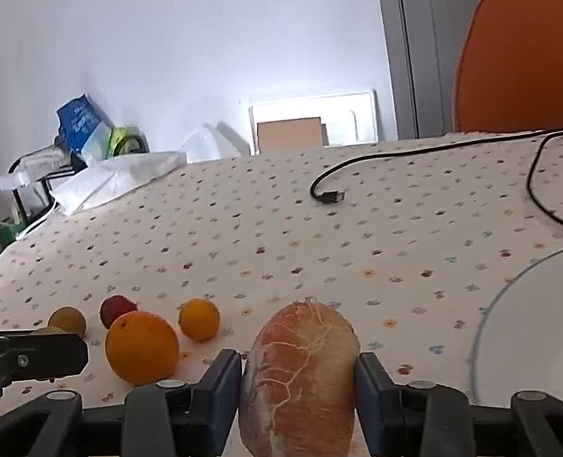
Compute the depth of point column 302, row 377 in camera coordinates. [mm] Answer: 118
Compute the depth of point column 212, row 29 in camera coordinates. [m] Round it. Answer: 1.74
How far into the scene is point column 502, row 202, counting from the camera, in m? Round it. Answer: 0.37
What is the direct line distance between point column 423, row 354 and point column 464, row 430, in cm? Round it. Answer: 18
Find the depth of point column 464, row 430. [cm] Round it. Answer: 8
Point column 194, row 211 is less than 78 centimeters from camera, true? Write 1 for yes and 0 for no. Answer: 1
